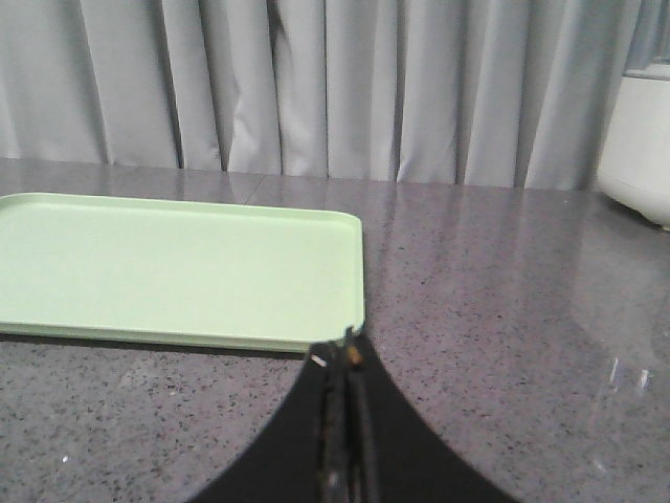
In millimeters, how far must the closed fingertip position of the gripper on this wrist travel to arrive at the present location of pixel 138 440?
168

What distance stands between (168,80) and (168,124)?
2.43 inches

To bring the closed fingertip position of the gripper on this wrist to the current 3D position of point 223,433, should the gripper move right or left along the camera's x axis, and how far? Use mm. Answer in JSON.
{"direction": "left", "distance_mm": 55}

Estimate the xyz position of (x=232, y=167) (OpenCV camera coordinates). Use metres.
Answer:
(-0.148, -0.108, 0.771)

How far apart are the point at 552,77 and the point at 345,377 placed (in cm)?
69.8

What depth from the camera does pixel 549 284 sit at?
1.418ft

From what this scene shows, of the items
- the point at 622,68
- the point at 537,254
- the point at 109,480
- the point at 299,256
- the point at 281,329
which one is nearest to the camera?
the point at 109,480

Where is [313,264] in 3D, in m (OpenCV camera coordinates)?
(-0.016, 0.022, 0.439)

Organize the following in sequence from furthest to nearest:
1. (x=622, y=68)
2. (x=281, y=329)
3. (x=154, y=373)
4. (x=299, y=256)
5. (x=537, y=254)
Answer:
1. (x=622, y=68)
2. (x=537, y=254)
3. (x=299, y=256)
4. (x=281, y=329)
5. (x=154, y=373)

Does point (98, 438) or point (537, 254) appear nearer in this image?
point (98, 438)

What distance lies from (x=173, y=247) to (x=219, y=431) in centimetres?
23.8

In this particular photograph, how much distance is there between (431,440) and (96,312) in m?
0.32

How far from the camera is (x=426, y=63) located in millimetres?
682

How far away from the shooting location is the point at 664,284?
0.44 metres

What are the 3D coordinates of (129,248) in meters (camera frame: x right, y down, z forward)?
(-0.176, 0.008, 0.450)

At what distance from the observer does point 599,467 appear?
9.44 inches

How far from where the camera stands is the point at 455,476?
65 millimetres

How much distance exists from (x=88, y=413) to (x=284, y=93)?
1.856ft

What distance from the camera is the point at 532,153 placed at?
0.74 metres

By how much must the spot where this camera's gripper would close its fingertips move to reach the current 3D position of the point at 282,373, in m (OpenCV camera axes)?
(-0.031, 0.045, 0.180)

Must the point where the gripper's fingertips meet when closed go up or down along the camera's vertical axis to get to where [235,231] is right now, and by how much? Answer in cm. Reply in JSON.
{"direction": "up", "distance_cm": 4.0}

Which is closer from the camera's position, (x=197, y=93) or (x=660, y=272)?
(x=660, y=272)

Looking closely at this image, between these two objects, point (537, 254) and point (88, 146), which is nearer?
point (537, 254)

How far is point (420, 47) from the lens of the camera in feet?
2.22

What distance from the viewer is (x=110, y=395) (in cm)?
27.1

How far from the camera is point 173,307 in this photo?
0.36m

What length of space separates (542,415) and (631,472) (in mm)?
46
